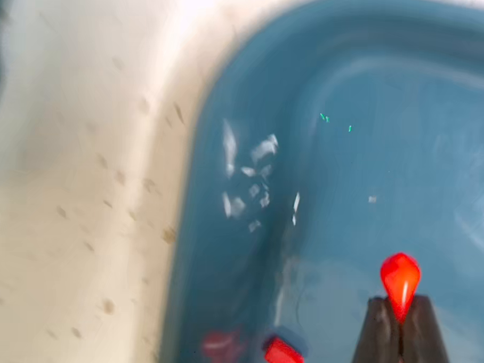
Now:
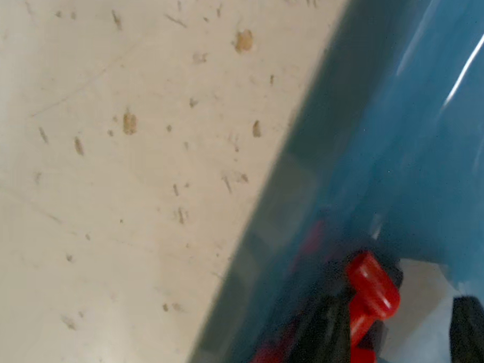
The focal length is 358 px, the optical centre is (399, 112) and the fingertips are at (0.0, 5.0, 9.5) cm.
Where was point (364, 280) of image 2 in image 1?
[273, 358]
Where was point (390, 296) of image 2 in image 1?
[298, 362]
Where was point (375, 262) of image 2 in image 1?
[281, 342]
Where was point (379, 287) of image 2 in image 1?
[289, 359]
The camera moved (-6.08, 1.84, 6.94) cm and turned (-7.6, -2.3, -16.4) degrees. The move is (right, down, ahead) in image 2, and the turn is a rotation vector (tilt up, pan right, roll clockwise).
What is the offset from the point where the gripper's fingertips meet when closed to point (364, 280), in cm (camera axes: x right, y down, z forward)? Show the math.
In image 1: (273, 358)
Lens distortion: small
With the camera's turn undone = (273, 358) rotated by (7.6, 2.3, 16.4) degrees = (245, 253)
Shift in x = 245 - 364 = -119 px
Pixels from centre = 245 - 399 = -154 px
Depth = (focal length * move right - pixels from centre * move ahead) / shift = (358 * (-6.08) - (-154) * 6.94) / (-119) = (-2176.64 - (-1068.76)) / (-119) = -1107.88 / (-119) = 9.3 cm
Right of the camera ≈ -0.9 cm
Down from the camera ≈ 4.1 cm
From the fingertips = (right, down, depth) - fingertips = (-0.9, 4.1, 9.3) - (0.0, 5.0, 9.5) = (-0.9, -0.9, -0.2) cm
Between the fingers? yes
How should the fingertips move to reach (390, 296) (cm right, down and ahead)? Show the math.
In image 1: (298, 362)
Lens distortion: small
With the camera's turn undone = (298, 362) rotated by (7.6, 2.3, 16.4) degrees = (266, 263)
Shift in x = 266 - 390 = -124 px
Pixels from centre = 266 - 399 = -133 px
Depth = (focal length * move right - pixels from centre * move ahead) / shift = (358 * (-6.08) - (-133) * 6.94) / (-124) = (-2176.64 - (-923.02)) / (-124) = -1253.62 / (-124) = 10.1 cm
Right of the camera ≈ -0.2 cm
Down from the camera ≈ 4.9 cm
From the fingertips = (right, down, depth) - fingertips = (-0.2, 4.9, 10.1) - (0.0, 5.0, 9.5) = (-0.2, -0.1, 0.6) cm
Between the fingers? maybe
